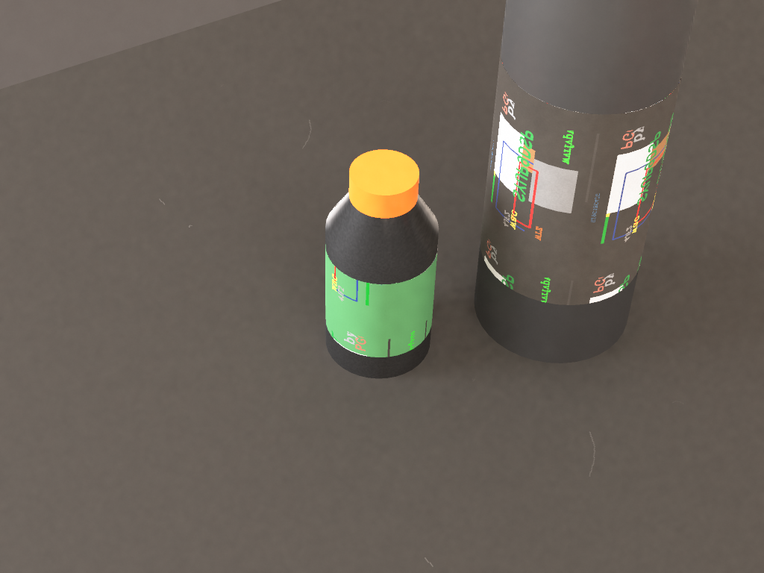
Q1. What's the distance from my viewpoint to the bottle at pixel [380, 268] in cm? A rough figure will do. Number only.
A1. 61

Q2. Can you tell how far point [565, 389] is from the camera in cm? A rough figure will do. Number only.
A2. 66

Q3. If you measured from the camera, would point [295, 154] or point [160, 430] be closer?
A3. point [160, 430]

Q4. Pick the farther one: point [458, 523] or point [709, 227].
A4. point [709, 227]

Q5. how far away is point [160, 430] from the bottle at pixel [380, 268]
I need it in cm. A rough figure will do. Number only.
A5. 13

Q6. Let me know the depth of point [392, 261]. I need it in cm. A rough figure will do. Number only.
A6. 61

